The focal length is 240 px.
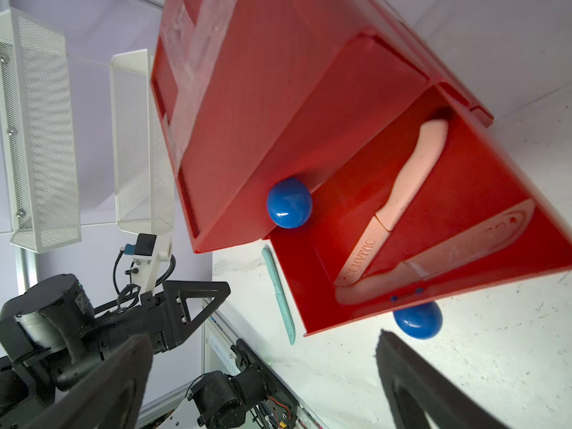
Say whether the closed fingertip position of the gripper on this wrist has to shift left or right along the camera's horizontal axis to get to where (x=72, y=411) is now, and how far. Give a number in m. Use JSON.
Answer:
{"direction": "left", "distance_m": 0.044}

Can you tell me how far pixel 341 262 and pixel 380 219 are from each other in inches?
2.60

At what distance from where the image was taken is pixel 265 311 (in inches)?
20.27

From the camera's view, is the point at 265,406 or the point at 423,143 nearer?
the point at 423,143

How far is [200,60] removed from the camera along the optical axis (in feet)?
0.549

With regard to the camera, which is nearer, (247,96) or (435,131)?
(247,96)

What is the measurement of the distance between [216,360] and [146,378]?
0.732 metres

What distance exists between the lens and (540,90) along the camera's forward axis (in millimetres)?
216

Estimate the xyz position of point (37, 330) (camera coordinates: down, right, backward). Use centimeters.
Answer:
(10.9, -25.0, -21.7)

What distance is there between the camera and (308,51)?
0.097m

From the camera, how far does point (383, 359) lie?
96mm

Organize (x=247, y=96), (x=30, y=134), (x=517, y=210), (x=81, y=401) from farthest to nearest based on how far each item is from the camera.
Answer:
(x=30, y=134)
(x=517, y=210)
(x=247, y=96)
(x=81, y=401)

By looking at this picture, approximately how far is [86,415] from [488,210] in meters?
0.227

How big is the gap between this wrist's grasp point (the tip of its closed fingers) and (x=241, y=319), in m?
0.539

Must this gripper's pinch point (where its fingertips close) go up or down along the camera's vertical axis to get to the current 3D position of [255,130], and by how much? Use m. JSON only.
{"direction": "up", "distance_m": 0.092}

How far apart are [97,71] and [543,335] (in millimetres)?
747

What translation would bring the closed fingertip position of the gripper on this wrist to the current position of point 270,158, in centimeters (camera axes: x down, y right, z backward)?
(-7.6, 0.1, -3.0)

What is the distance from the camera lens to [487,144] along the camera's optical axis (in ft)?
0.427

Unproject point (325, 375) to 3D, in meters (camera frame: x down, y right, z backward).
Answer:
(0.244, 0.061, -0.405)

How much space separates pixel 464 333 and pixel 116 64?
27.03 inches

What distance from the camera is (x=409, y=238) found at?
0.217 m

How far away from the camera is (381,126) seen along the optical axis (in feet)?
0.489

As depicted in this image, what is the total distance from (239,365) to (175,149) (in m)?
0.537

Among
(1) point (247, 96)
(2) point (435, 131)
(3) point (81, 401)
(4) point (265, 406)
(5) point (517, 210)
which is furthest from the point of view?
(4) point (265, 406)

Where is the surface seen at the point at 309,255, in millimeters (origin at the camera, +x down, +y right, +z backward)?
(43, 25, -283)

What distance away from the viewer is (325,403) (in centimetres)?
40.9
